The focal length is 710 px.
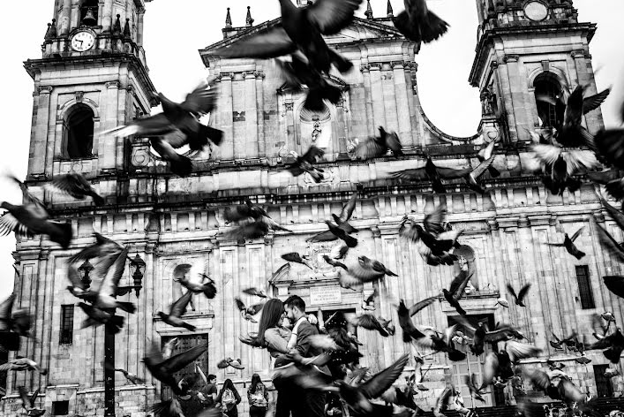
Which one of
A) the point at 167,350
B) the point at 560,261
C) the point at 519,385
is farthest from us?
the point at 560,261

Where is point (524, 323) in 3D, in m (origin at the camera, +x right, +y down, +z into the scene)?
(7.51, 4.07, 24.86)

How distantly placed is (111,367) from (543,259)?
17.6m

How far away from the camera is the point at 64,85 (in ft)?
94.8

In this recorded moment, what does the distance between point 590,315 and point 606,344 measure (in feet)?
55.9

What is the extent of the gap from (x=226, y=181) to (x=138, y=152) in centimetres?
408

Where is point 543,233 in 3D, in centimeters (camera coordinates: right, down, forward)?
(854, 93, 2588)

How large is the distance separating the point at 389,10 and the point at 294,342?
25248 mm

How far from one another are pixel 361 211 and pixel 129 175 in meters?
9.01

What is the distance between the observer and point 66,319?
1033 inches

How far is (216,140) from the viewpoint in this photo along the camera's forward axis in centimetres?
756

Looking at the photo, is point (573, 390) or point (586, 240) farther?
point (586, 240)

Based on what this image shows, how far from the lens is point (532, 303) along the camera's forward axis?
25.0 m

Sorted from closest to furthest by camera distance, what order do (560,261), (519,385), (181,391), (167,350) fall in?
(181,391) < (167,350) < (519,385) < (560,261)

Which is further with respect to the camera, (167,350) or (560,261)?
(560,261)

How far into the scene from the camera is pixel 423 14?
6.89m

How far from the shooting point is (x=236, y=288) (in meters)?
25.6

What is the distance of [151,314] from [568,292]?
14999mm

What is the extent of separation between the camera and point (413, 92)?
28.2 m

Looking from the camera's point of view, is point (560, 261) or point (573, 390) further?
point (560, 261)

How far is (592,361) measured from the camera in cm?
2418

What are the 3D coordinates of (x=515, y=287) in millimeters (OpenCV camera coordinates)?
(7229, 2802, 24940)

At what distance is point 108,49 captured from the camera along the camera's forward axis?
95.6ft
